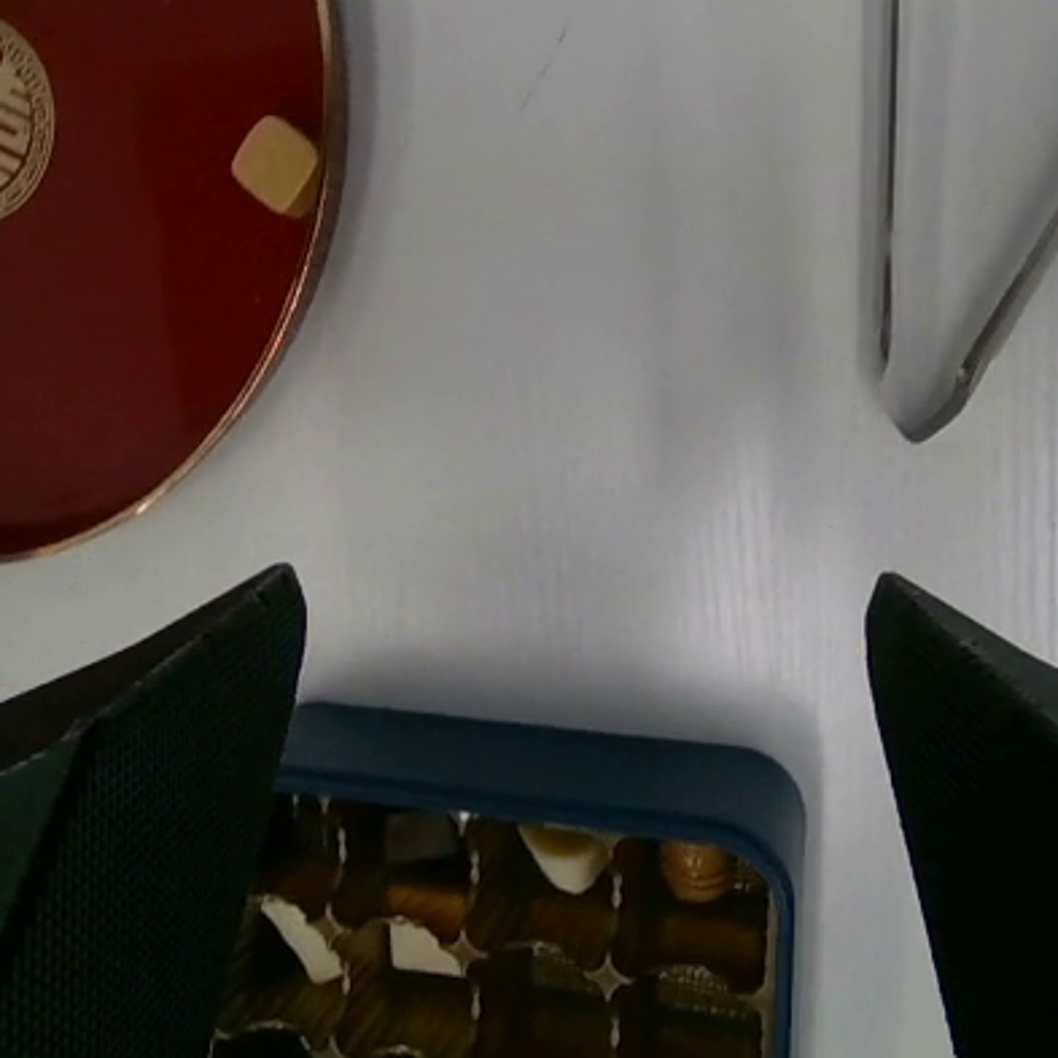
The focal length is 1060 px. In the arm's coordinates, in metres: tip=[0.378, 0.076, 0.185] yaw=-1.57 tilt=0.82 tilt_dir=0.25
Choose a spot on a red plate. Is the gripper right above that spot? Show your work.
Red plate: at (20, 380)
Spot straight below the gripper: (738, 482)
Offset right in the image ≈ -0.250 m
Offset up in the image ≈ 0.027 m
Image right, in the arm's axes = (cos(yaw), sin(yaw)) = (cos(-1.57), sin(-1.57)) = (0.001, -1.000)
Image up, in the arm's axes = (-sin(yaw), cos(yaw)) = (1.000, 0.001)
Move = offset right × image right + offset up × image up = -0.250 × (0.001, -1.000) + 0.027 × (1.000, 0.001) = (0.027, 0.250) m
Target = tip + move = (0.378, 0.076) + (0.027, 0.250) = (0.405, 0.326) m
Distance to move = √(0.027² + 0.250²) = 0.251 m
Lined up (within 0.02 m)? 0.251 ≥ 0.02, so no
